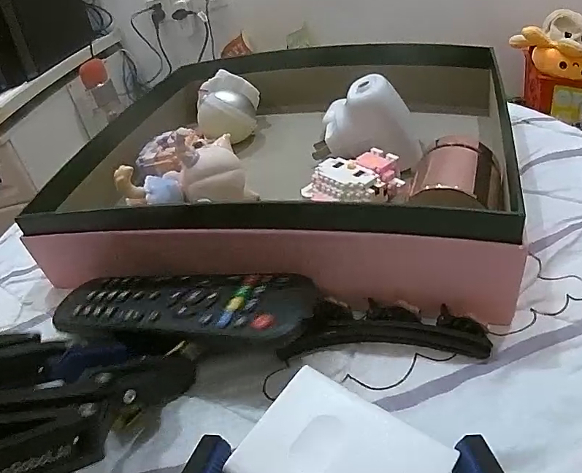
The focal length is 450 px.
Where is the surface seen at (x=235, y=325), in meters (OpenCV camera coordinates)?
(-0.022, 0.034, 0.172)

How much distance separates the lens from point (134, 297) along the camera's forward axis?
211 millimetres

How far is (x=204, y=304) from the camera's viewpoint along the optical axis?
19.1 cm

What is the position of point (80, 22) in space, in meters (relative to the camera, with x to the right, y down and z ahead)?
(-0.611, -0.650, 1.105)

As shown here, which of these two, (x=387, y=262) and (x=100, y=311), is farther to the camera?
(x=100, y=311)

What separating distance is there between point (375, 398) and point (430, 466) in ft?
0.237

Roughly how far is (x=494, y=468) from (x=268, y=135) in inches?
12.32

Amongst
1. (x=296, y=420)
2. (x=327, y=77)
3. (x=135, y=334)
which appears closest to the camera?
(x=296, y=420)

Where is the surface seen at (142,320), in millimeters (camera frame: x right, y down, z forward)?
(-68, 36, 195)

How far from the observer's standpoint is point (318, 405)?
10.8cm

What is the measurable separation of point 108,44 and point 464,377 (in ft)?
4.490

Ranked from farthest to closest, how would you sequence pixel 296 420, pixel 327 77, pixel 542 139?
pixel 327 77, pixel 542 139, pixel 296 420

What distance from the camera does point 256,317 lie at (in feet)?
0.568

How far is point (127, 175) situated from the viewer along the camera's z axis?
24.1 centimetres

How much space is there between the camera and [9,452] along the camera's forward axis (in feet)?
0.342

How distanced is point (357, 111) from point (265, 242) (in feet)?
0.387

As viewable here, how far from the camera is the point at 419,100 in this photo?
351 millimetres

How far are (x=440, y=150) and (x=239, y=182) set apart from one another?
11.6 centimetres

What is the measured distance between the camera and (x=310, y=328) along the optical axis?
19.4 cm

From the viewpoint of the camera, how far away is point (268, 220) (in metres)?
0.187

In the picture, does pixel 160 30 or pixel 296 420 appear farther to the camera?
pixel 160 30

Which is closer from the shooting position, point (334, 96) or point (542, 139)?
point (542, 139)

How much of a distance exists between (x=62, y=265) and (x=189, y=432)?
146 mm
